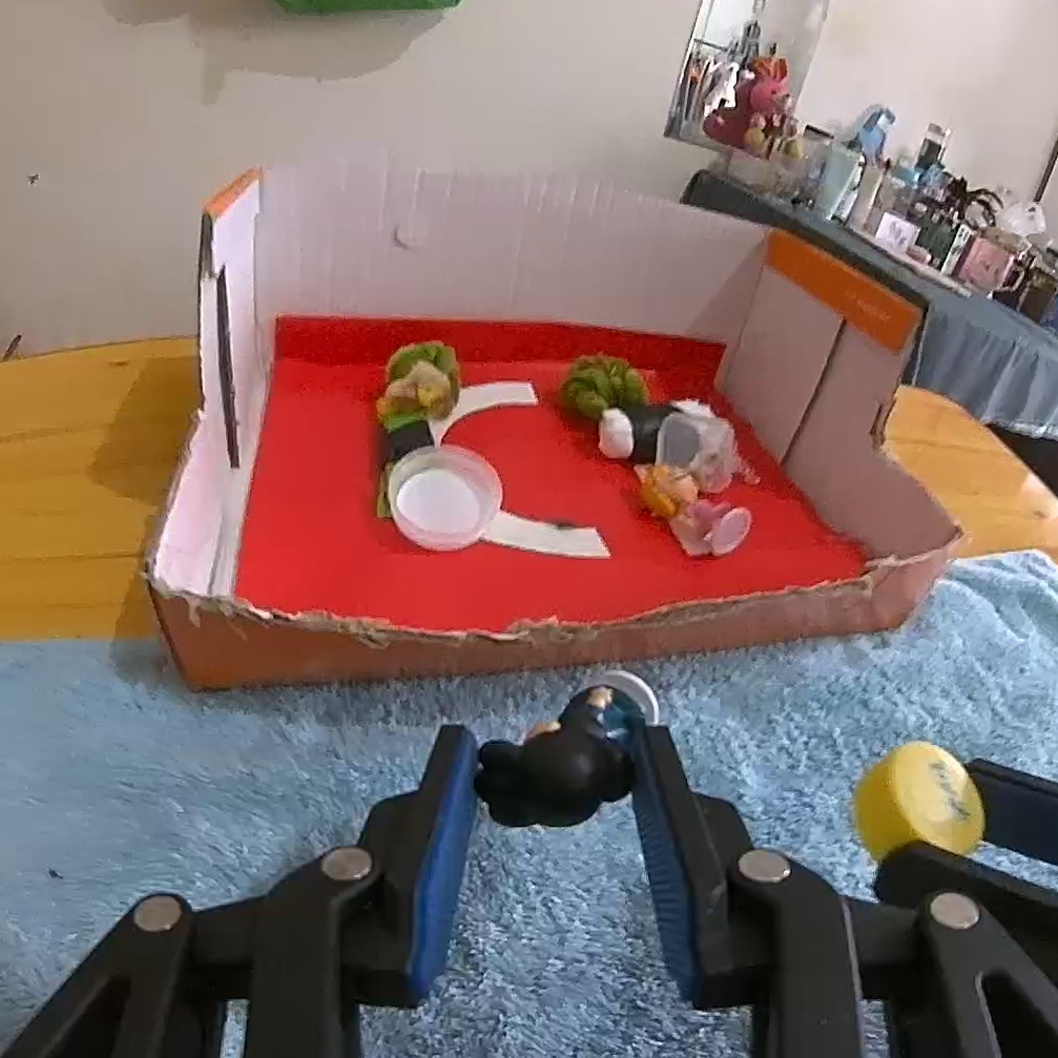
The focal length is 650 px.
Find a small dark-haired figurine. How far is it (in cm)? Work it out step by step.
Pixel: (573, 762)
Edge pixels: (553, 722), (599, 807)
Size in pixels = √((599 − 553)² + (807 − 722)²) = 97 px
True size ≈ 1.8 cm
Distance = focal length × true size / size in pixels = 650 × 1.8 / 97 = 12.1 cm
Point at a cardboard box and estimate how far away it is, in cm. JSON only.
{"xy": [356, 240], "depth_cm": 27.5}
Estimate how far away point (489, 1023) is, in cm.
12.7
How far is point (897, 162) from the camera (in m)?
1.122
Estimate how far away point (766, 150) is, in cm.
104.4
